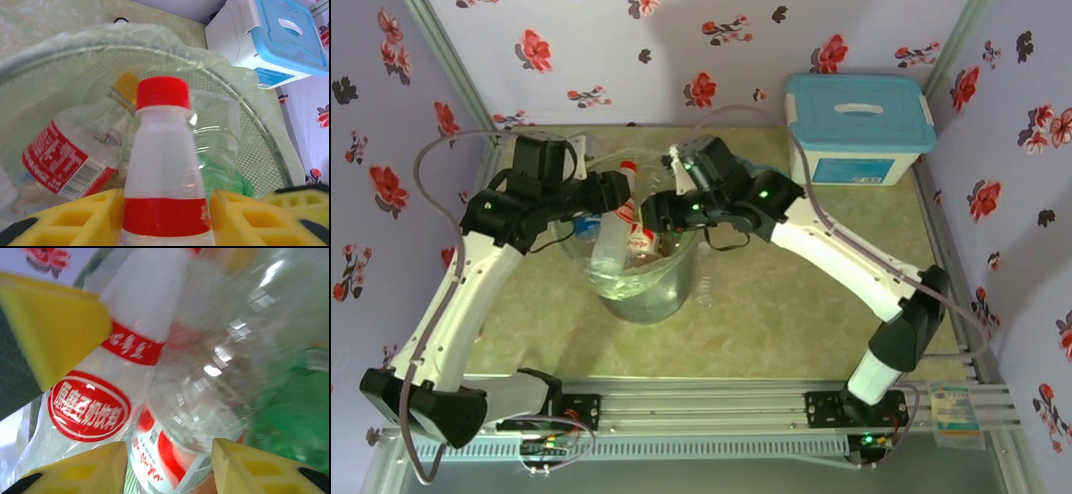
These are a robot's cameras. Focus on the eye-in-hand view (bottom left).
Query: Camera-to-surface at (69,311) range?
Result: 7.1 cm
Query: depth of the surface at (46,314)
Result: 6.5 cm
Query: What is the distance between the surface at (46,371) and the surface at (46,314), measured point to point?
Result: 1.9 cm
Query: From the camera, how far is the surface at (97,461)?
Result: 7.1 cm
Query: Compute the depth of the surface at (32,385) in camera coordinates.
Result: 6.8 cm
